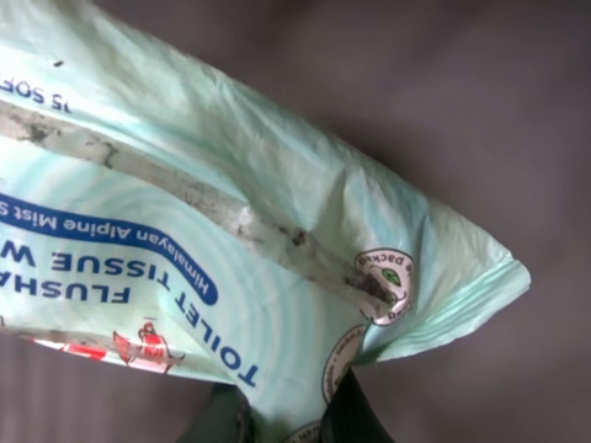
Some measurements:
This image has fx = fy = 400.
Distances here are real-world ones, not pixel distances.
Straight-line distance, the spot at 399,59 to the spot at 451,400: 109 mm.
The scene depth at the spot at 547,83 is 112 mm.
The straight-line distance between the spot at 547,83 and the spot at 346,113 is 56 mm.
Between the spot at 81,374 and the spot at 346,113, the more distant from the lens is the spot at 81,374.
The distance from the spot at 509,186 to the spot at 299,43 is 75 mm.
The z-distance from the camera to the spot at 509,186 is 117 mm.
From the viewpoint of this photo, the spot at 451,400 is 130 mm away.
